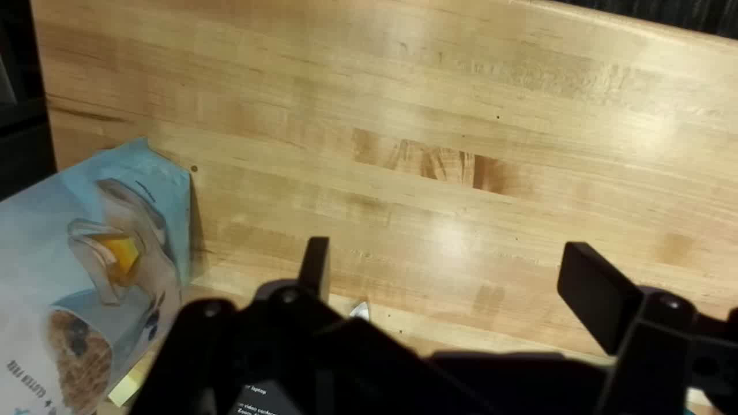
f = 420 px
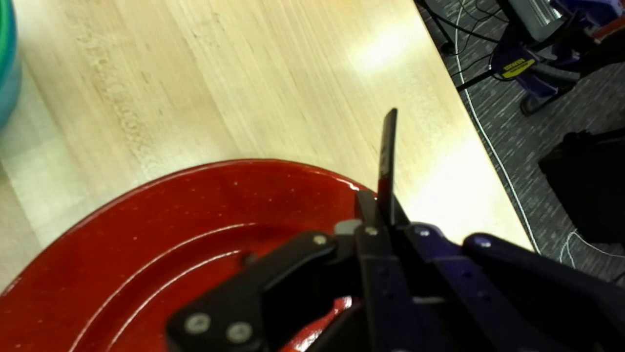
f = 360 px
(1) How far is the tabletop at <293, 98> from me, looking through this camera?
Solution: ~23.0 centimeters
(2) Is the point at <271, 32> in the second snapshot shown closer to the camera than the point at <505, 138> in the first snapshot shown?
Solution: yes
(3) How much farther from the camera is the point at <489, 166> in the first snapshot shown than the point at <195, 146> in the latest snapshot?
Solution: 10.7 centimeters
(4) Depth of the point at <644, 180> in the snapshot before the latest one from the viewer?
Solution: ~30.1 centimeters
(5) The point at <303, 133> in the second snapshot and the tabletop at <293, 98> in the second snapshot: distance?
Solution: ~2.4 centimeters
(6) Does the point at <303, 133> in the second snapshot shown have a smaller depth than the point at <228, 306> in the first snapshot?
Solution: no
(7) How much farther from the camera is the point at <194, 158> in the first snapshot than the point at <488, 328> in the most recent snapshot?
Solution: 26.0 centimeters
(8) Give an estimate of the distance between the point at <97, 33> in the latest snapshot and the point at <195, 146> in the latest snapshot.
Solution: ~8.0 centimeters
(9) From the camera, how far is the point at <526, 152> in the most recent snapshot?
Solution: ~172.2 centimeters
